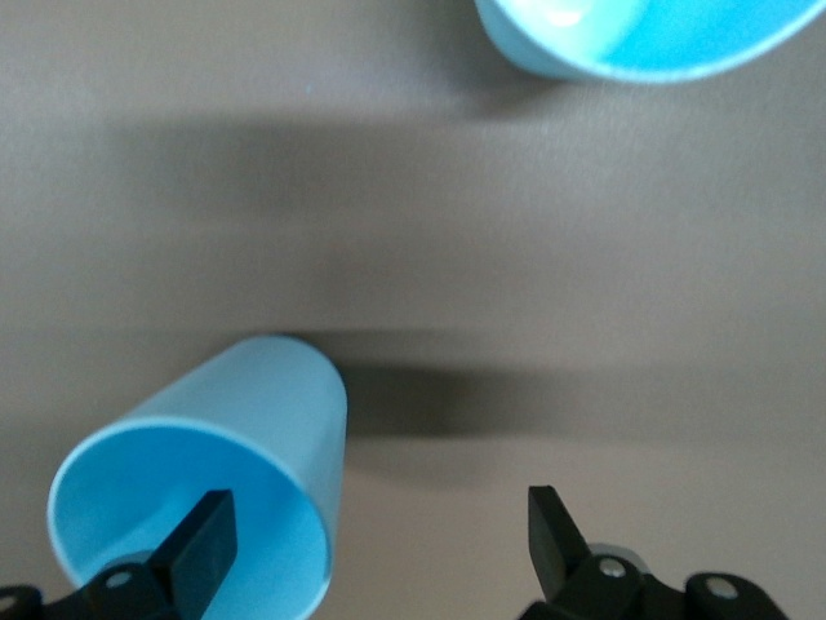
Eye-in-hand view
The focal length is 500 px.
whats the distance gripper tips -> the cup seen at [251, 425]
(Unit: centimeters) Number only.
5.2
